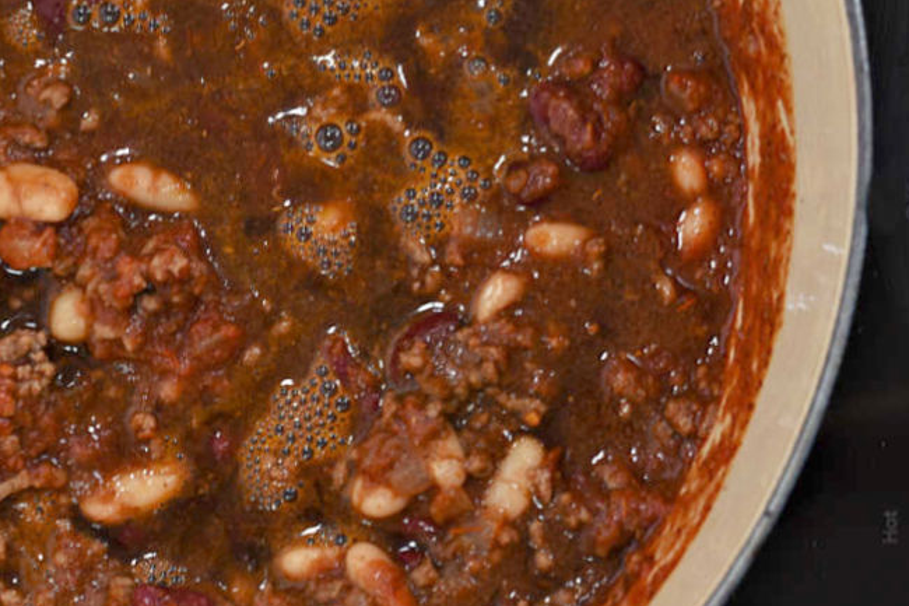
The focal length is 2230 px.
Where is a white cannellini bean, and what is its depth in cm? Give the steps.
Pixel: (133, 493)
Edge pixels: (80, 512), (189, 470)
Apparent size = √((189 - 80)² + (512 - 470)²) = 117 px
Actual size ≈ 1.9 cm
Distance = focal length × actual size / apparent size = 2230 × 1.9 / 117 = 36.2 cm
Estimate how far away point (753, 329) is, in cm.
36.0
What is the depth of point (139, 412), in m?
0.36
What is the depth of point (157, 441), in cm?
36.5
